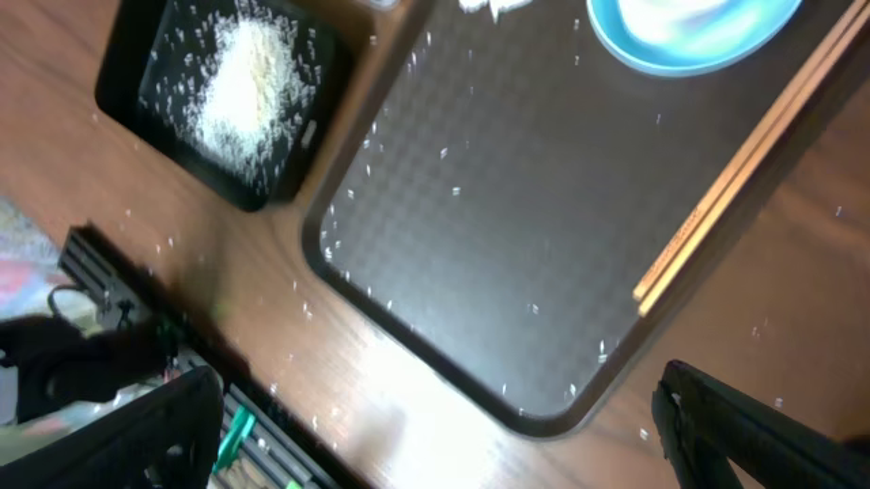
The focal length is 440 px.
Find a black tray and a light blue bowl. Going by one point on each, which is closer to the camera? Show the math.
Black tray: pixel (496, 237), depth ≈ 36.1 cm
Light blue bowl: pixel (748, 22), depth ≈ 26.6 cm
Depths: 26.6 < 36.1
Closer to the camera: light blue bowl
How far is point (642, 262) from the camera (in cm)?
32.1
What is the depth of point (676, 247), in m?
0.310
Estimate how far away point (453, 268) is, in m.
0.376
